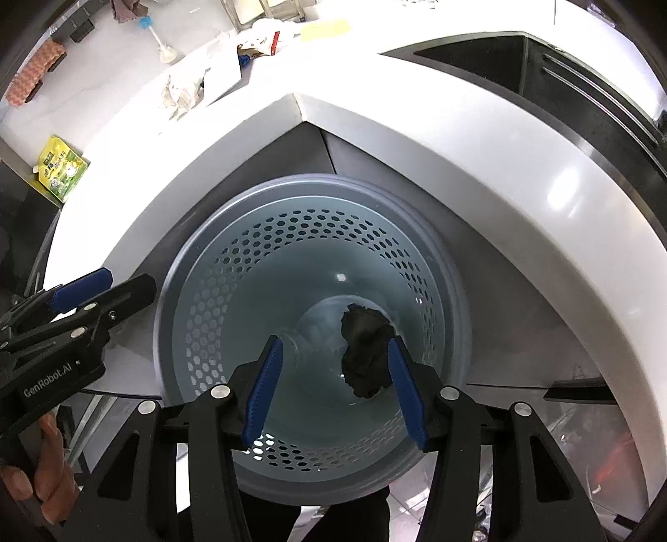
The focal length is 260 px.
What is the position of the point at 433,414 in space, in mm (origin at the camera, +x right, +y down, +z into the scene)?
(32, 42, 70)

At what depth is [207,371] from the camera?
0.779 ft

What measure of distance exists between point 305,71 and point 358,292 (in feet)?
1.03

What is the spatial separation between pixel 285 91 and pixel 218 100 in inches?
3.83

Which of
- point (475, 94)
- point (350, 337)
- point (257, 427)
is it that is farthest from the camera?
point (350, 337)

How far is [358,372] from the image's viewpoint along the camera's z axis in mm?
368

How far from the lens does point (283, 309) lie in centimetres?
38.7

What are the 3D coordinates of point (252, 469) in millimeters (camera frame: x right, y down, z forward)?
(-65, 146, 156)

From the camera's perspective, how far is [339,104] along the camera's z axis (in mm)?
142

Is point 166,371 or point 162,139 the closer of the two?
point 166,371

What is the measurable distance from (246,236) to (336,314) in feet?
0.72

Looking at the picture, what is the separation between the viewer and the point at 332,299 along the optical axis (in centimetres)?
43.0

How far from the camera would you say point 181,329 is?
21.9 centimetres

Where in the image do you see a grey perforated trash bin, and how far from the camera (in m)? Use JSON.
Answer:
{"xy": [200, 300], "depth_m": 0.242}

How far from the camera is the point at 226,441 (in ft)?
0.20

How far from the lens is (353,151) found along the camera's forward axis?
21.2 centimetres

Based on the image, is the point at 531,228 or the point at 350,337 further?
the point at 350,337

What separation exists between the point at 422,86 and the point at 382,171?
8.0 centimetres
